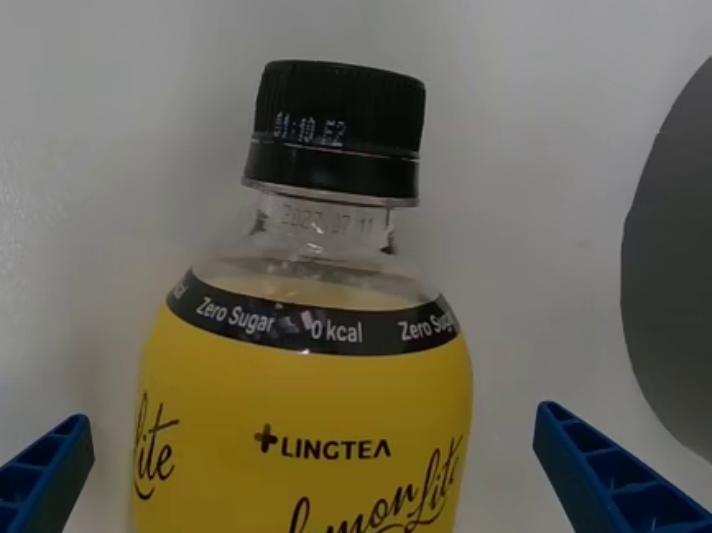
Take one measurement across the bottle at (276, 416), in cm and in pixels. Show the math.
Physical size ≈ 5.7 cm
Opposite edges: (137, 406), (468, 431)
Size in the image = √((468 - 137)² + (431 - 406)²) = 332 px
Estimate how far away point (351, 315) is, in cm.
10.0
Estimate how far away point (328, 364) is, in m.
0.095
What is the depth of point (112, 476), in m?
0.149
